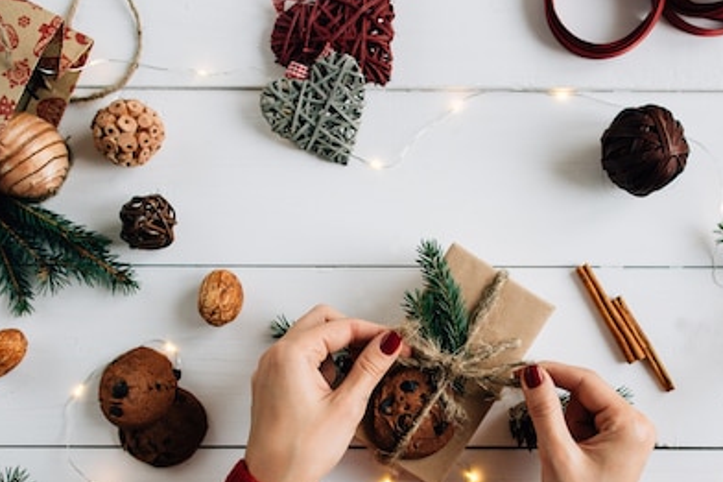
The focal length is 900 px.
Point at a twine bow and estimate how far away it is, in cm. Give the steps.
Position in the image: (458, 366)
Opposite edges: (388, 464), (506, 272)
Apparent span = √((506 − 388)² + (464 − 272)²) = 225 px
True span ≈ 14.3 cm
Depth = focal length × true span / apparent span = 900 × 14.3 / 225 = 57.2 cm
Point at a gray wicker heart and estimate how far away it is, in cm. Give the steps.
Position in the image: (318, 106)
Opposite edges: (281, 135), (362, 72)
Apparent span = √((362 − 281)² + (135 − 72)²) = 103 px
True span ≈ 7.1 cm
Depth = focal length × true span / apparent span = 900 × 7.1 / 103 = 62.0 cm
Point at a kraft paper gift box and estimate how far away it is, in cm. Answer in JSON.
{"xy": [493, 329], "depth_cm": 60.0}
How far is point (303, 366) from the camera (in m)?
0.547
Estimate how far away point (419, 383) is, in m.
0.567
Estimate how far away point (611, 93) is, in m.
0.646
